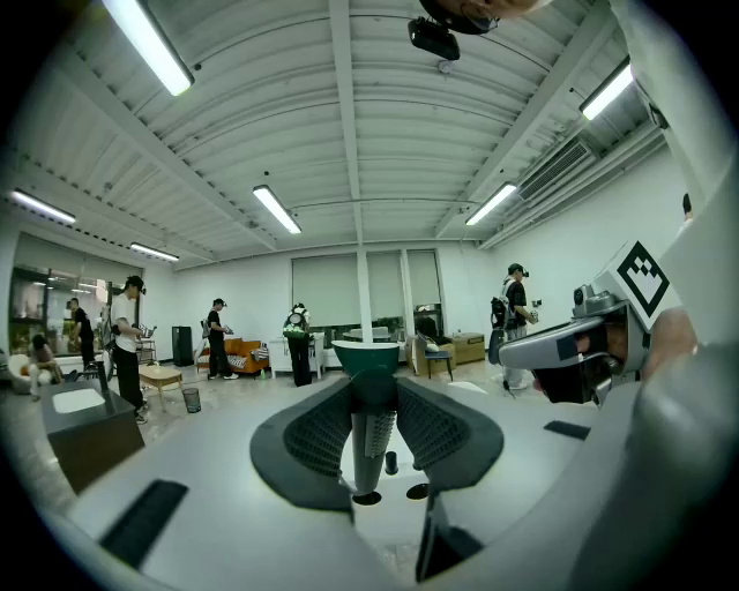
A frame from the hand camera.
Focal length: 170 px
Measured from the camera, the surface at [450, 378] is 239.1cm away.
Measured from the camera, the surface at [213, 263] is 336.9cm away.
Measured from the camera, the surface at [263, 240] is 283.8cm away.
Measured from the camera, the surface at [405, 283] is 360.3cm away.
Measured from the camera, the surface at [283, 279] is 349.8cm away.
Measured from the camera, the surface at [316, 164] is 160.9cm away.
